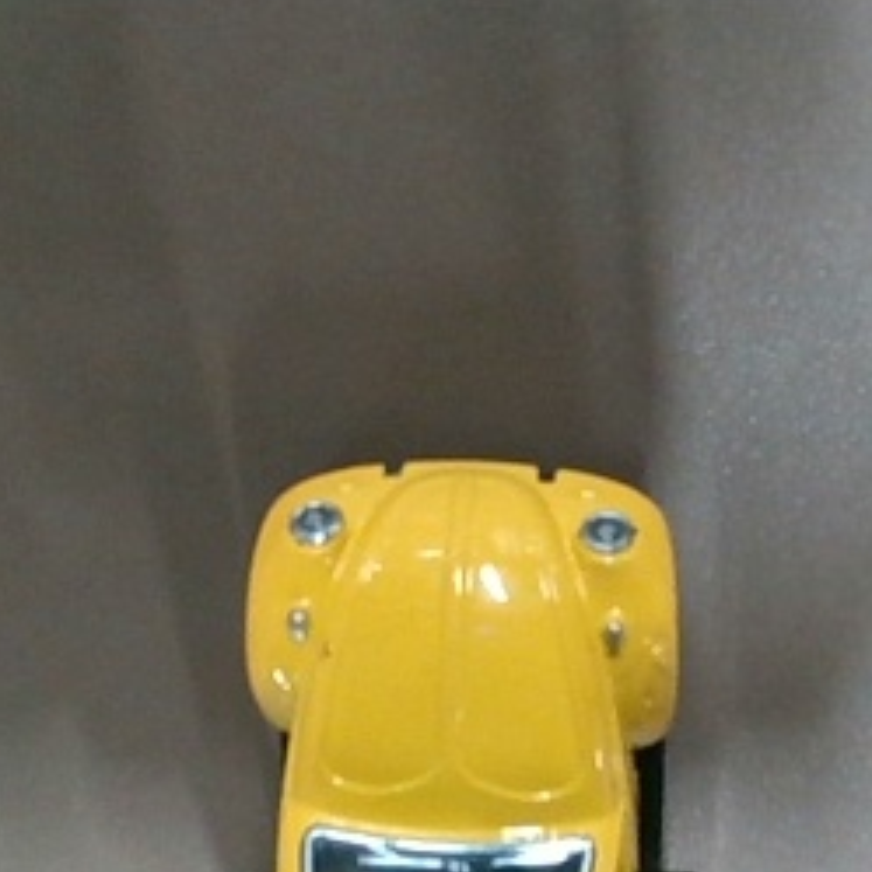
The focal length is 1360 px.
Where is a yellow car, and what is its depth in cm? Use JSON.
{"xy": [457, 625], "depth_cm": 13.3}
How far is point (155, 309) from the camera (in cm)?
15.2
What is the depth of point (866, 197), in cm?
14.5
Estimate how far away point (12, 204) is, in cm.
15.0
